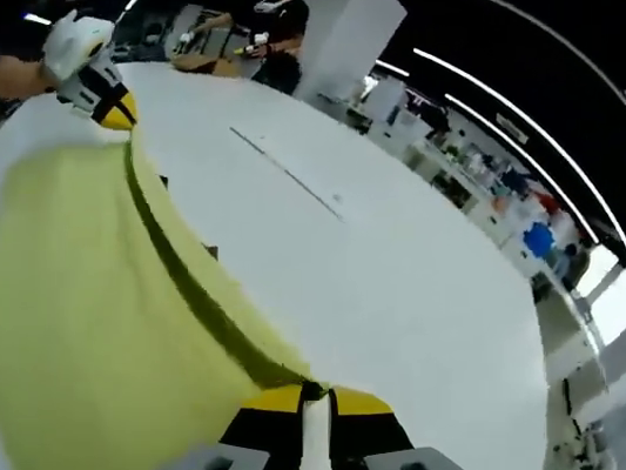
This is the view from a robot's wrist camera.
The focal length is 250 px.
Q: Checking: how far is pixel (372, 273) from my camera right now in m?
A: The depth is 0.240 m.
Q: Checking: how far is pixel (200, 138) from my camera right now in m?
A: The depth is 0.330 m.
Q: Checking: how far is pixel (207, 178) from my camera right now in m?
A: The depth is 0.255 m.
